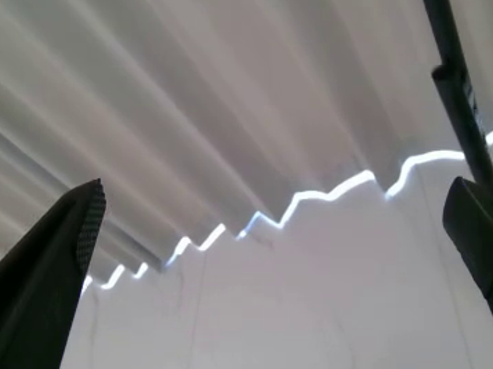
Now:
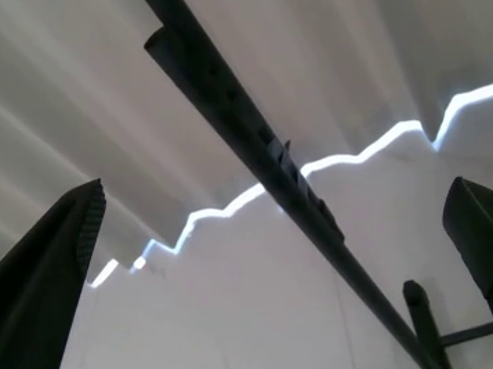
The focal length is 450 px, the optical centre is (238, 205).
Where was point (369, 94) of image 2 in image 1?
[482, 96]
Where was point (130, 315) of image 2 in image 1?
[240, 279]
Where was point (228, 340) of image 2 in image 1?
[340, 304]
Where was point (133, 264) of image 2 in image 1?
[239, 233]
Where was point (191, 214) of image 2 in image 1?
[295, 195]
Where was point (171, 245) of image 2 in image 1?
[277, 219]
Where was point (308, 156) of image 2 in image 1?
[413, 150]
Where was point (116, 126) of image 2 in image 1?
[250, 111]
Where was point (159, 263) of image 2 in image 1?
[264, 234]
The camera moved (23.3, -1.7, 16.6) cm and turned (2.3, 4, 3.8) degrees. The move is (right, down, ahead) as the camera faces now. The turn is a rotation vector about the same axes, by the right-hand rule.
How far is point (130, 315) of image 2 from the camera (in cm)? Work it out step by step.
Match in image 1: (240, 279)
Lens distortion: small
With the camera's turn undone = (240, 279) rotated by (-2.3, -4, -3.8) degrees = (214, 299)
Disparity in x = 214 − 130 = 84 px
Pixels from centre = 214 − 238 = -24 px
Depth = (focal length × move right − pixels from centre × move ahead) ÷ disparity = (450 × 23.3 − (-24) × 16.6) ÷ 84 = (10485 − (-398.4)) ÷ 84 = 10883.4 ÷ 84 = 129.6 cm
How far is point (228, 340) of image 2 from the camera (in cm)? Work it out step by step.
Match in image 1: (340, 304)
Lens distortion: small
With the camera's turn undone = (340, 304) rotated by (-2.3, -4, -3.8) degrees = (315, 316)
Disparity in x = 315 − 228 = 87 px
Pixels from centre = 315 − 238 = 77 px
Depth = (focal length × move right − pixels from centre × move ahead) ÷ disparity = (450 × 23.3 − 77 × 16.6) ÷ 87 = (10485 − 1278.2) ÷ 87 = 9206.8 ÷ 87 = 105.8 cm
